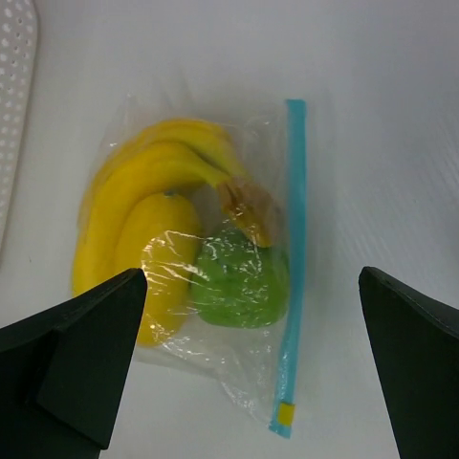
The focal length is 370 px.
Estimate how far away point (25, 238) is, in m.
0.356
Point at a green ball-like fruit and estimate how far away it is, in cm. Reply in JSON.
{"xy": [240, 277], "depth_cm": 22.2}
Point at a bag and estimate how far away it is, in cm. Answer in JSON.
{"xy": [193, 201], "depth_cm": 23.1}
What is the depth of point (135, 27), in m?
0.302
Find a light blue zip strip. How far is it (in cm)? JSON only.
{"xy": [289, 349], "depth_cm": 26.8}
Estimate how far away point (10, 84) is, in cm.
30.8
